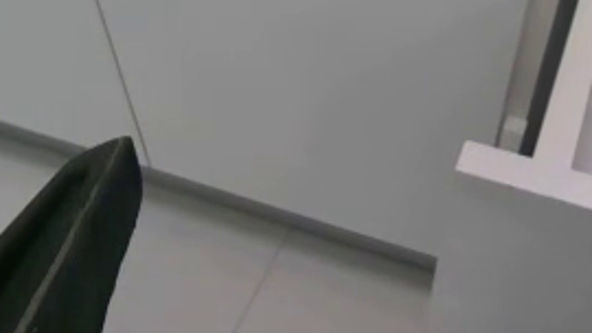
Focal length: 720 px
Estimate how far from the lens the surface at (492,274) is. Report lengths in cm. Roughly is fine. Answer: roughly 32 centimetres
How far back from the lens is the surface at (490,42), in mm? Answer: roughly 528 millimetres
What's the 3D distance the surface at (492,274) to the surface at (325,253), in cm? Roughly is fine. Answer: roughly 54 centimetres
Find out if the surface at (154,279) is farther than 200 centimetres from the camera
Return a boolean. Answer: false
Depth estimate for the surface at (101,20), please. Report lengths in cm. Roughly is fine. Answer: roughly 69 centimetres
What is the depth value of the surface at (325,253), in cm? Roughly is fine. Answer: roughly 85 centimetres
